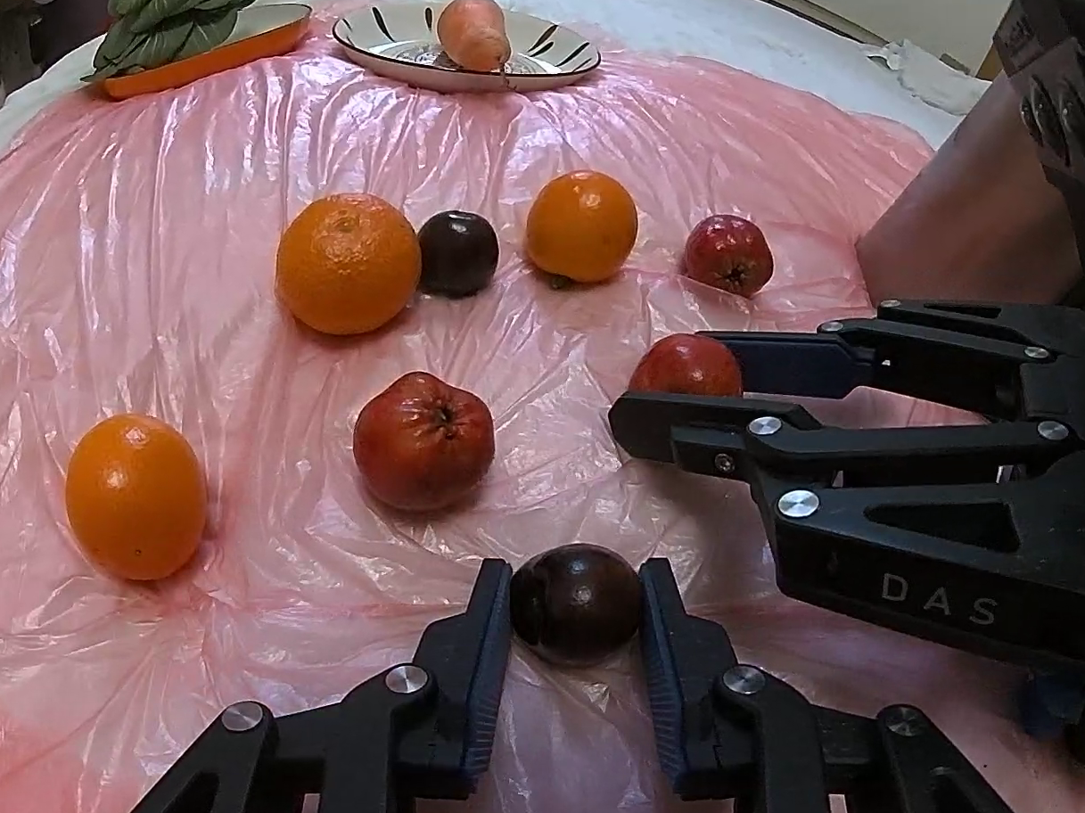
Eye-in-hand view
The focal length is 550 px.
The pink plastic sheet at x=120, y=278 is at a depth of 5 in.
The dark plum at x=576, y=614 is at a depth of 4 in.
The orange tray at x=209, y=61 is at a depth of 9 in.
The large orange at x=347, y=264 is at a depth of 5 in.
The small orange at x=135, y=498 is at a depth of 3 in.
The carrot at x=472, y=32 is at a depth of 10 in.
